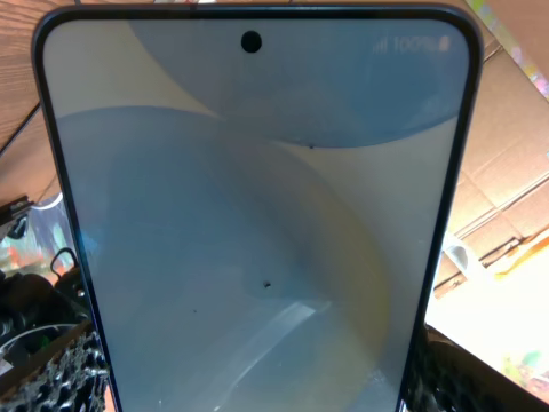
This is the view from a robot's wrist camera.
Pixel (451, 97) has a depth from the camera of 6.2 cm.
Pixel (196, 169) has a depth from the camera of 6.8 cm.
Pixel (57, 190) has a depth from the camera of 69.0 cm.
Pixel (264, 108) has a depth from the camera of 6.3 cm.
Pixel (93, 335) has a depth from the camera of 8.3 cm.
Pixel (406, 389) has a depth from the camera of 9.0 cm.
